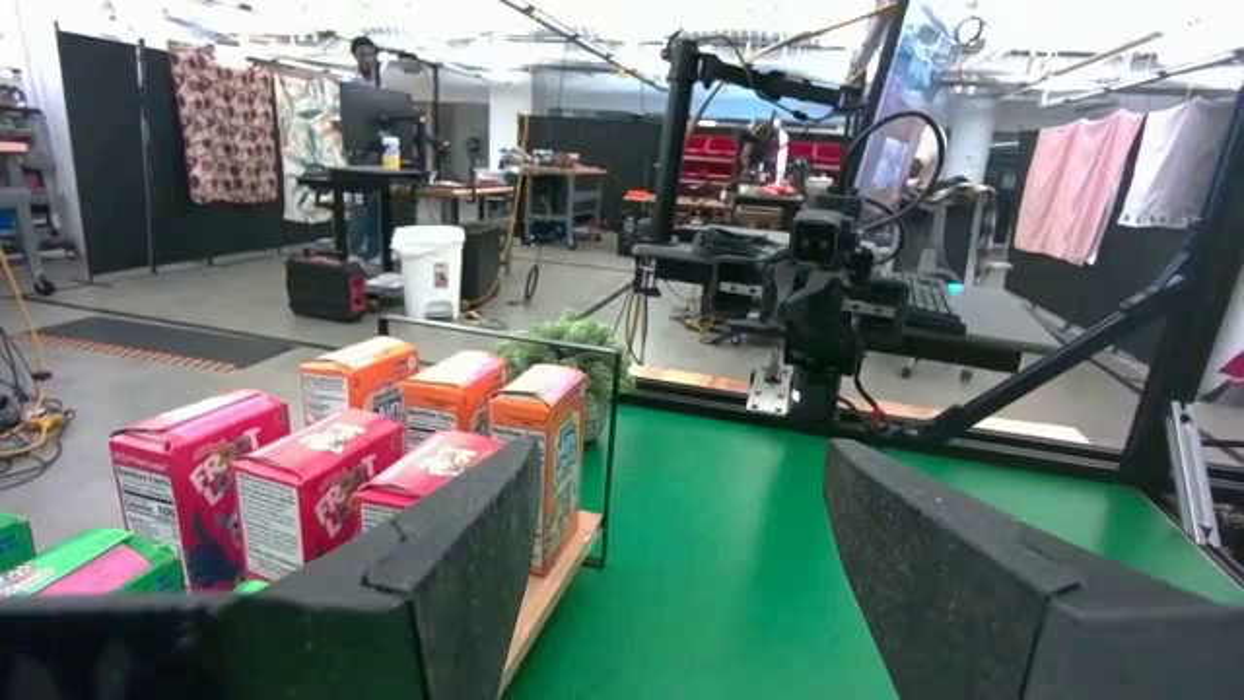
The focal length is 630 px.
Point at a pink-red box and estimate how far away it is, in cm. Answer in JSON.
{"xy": [451, 450], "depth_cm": 30.5}
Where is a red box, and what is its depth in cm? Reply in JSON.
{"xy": [300, 477], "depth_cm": 28.4}
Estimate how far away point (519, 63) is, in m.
5.534
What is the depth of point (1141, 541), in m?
0.584
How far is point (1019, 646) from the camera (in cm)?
6.1
